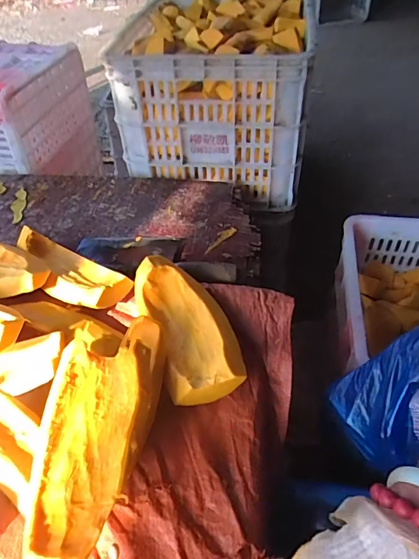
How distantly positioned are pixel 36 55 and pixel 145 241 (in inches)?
22.05

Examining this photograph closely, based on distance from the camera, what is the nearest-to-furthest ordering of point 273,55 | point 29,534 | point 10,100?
point 29,534 < point 273,55 < point 10,100

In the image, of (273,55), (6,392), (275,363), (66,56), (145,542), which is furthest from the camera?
(66,56)

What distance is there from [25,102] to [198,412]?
2.209 feet

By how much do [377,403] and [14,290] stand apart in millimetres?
444

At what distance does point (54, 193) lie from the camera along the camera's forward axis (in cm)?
77.8

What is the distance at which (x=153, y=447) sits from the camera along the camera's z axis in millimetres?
441

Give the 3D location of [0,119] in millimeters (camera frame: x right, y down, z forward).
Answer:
(-377, -288, 785)

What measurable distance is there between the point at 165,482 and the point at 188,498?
27 millimetres

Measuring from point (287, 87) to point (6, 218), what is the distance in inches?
19.96

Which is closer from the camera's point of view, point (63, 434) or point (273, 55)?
point (63, 434)

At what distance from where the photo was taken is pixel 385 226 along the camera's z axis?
80.2cm

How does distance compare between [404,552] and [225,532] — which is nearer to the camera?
[404,552]

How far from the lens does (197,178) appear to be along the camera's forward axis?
2.746ft

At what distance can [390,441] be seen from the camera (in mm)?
395

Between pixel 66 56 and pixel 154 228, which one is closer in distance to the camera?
pixel 154 228

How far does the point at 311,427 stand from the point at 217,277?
0.364m

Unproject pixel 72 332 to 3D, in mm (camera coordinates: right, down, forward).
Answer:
(-162, 63, 515)

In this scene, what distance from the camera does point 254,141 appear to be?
774 mm

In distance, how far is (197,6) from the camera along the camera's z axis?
1011 mm

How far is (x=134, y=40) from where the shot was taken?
33.62 inches

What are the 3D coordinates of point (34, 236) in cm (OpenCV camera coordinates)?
(-25.1, -6.2, 62.5)

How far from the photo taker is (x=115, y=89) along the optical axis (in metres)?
0.742
